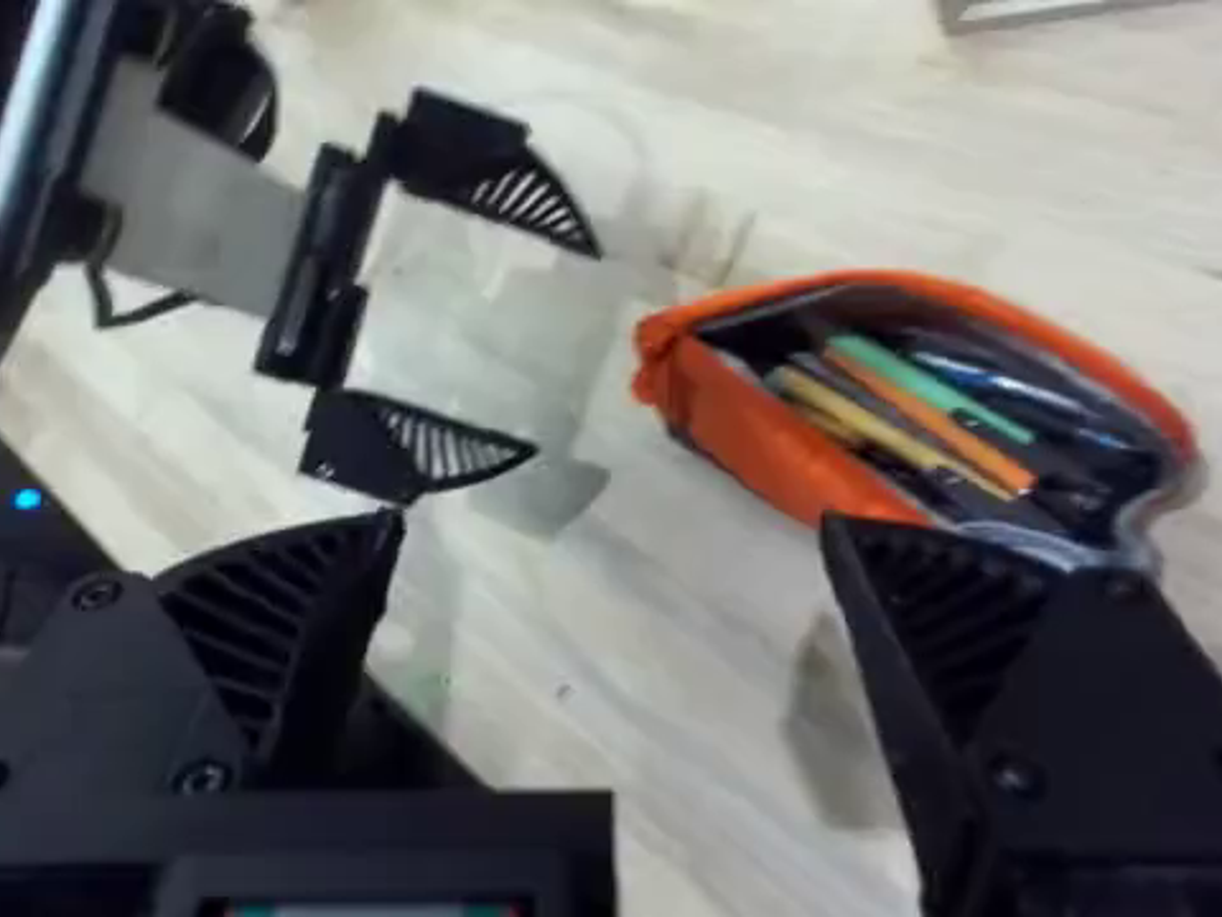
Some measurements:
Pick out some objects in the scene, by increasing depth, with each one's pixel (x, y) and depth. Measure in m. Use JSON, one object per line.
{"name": "orange pencil case", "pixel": [1108, 452], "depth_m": 0.359}
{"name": "orange pencil", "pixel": [930, 419], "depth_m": 0.385}
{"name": "green pen", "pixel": [938, 393], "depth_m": 0.387}
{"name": "blue pen", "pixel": [963, 373], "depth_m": 0.388}
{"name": "yellow pencil", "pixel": [846, 421], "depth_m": 0.405}

